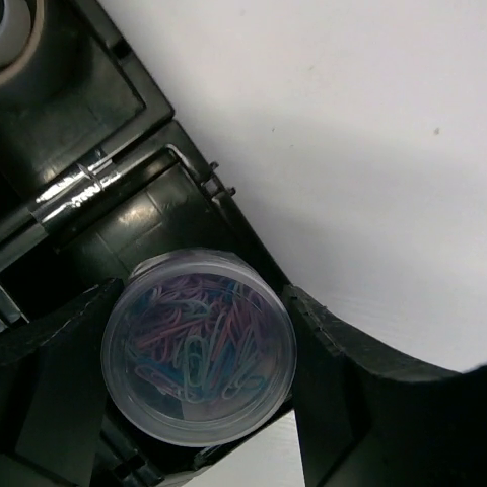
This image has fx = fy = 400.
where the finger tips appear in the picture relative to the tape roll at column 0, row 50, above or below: below
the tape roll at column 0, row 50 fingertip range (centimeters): 19
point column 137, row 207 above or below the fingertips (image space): above
